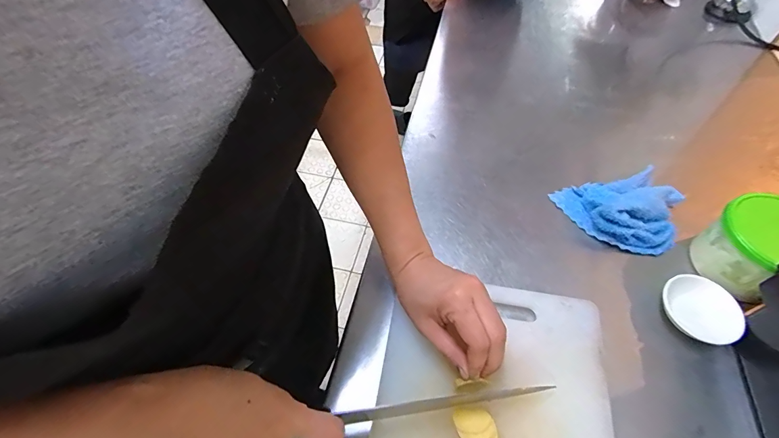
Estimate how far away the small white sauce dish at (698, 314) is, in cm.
40.0
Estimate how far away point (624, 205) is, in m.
0.45
